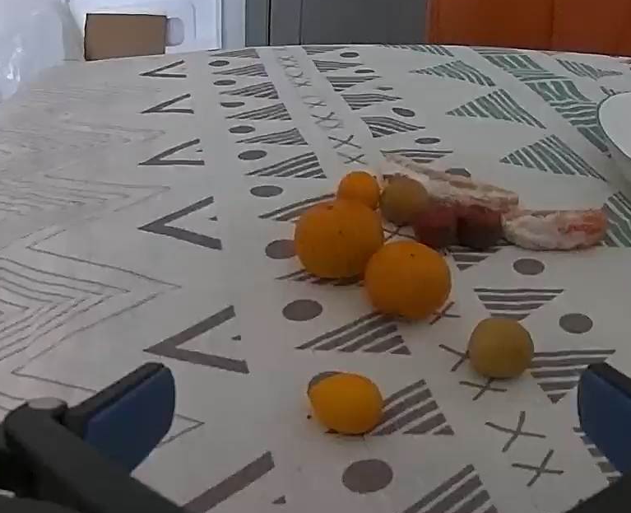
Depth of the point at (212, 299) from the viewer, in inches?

11.4

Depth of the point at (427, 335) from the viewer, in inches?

10.8

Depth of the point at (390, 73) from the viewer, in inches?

20.7

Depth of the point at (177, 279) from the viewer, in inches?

11.7

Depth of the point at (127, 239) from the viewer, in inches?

12.6

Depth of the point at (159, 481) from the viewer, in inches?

8.2

